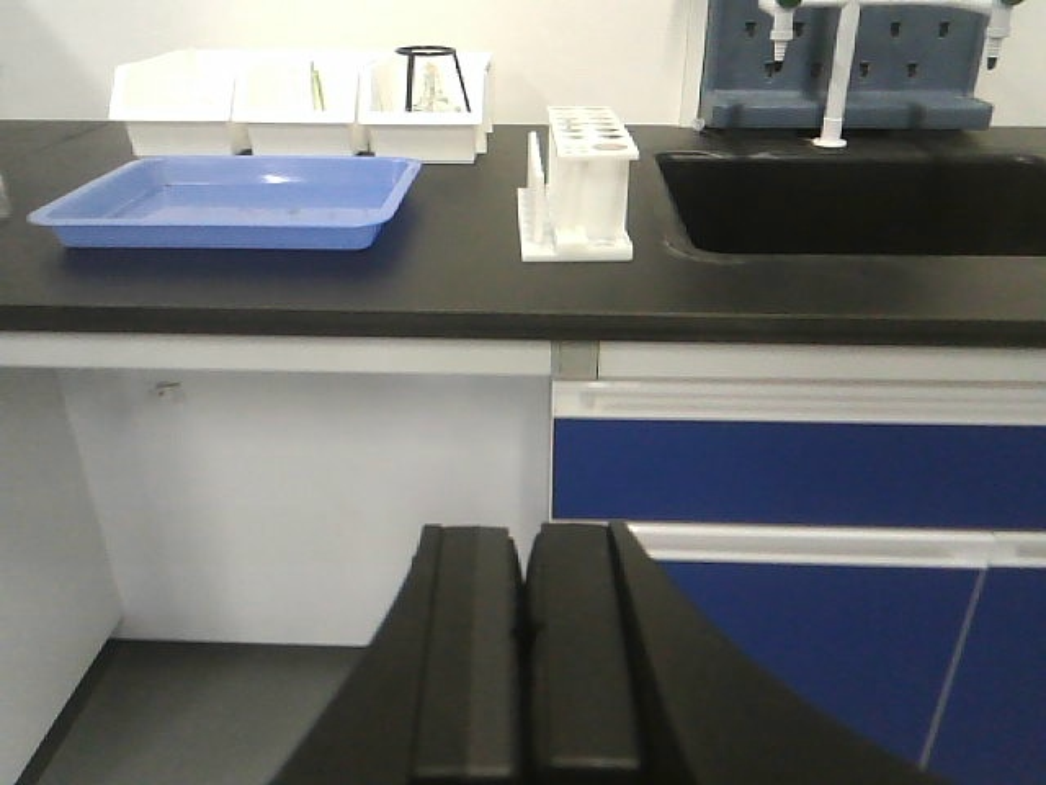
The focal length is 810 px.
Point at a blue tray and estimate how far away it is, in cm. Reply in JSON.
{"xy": [180, 200], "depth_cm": 91.0}
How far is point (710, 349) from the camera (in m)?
0.645
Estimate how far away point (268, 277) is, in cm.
69.3
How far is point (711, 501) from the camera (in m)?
0.719
